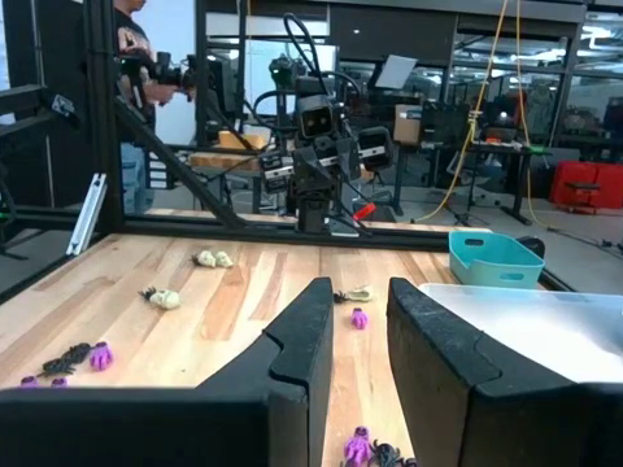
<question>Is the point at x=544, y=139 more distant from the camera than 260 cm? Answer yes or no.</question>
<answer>yes</answer>
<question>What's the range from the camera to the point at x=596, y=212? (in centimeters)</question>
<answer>363.5 cm</answer>
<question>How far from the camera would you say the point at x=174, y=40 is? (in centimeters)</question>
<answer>269.3 cm</answer>
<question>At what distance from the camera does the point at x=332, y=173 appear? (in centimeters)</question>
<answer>61.8 cm</answer>
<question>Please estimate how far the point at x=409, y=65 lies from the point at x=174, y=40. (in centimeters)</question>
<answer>162.2 cm</answer>
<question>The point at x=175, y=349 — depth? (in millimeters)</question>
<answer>430 mm</answer>
